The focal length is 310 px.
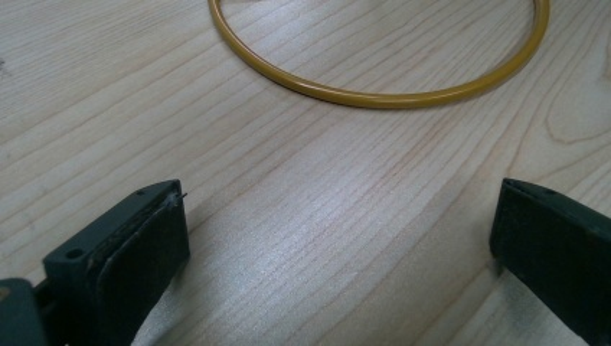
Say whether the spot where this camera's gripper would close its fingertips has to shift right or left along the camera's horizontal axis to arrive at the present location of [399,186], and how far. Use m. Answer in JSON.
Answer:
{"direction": "right", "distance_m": 0.022}

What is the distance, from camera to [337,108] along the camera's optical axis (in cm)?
12.1

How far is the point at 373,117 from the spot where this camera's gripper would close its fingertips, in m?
0.033

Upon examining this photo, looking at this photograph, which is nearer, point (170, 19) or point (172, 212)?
point (172, 212)

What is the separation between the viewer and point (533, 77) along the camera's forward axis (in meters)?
0.126

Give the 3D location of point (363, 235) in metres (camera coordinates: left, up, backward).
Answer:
(-0.018, -0.020, -0.100)

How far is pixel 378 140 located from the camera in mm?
114

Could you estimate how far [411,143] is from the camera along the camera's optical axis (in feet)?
0.373

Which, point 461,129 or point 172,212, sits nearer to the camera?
point 172,212

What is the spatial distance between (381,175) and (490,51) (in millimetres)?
78

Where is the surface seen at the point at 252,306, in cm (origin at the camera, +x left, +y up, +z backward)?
(1.5, -3.9, -9.1)

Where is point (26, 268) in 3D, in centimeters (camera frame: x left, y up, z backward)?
(8.7, -3.0, -9.7)

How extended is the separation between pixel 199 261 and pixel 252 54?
8.3 cm

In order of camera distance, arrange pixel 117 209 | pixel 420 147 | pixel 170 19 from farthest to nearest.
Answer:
pixel 170 19 → pixel 420 147 → pixel 117 209

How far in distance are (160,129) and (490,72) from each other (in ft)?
0.437

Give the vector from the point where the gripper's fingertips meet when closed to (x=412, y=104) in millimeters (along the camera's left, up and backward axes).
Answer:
(-31, 33, -4)

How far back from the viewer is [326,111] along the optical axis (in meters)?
0.120

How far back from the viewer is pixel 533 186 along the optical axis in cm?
7.3

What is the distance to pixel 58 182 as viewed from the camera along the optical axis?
0.109 meters

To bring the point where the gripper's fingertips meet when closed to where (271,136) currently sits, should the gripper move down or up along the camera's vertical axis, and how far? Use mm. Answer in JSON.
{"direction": "up", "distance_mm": 21}

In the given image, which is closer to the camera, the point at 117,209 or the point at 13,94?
the point at 117,209

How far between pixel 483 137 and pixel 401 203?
1.65 inches

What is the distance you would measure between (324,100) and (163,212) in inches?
2.89

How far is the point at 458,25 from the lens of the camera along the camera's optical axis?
0.458 feet

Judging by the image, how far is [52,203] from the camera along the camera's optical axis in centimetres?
10.6

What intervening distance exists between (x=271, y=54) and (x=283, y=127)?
38 millimetres

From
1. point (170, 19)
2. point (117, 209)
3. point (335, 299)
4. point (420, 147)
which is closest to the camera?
point (117, 209)
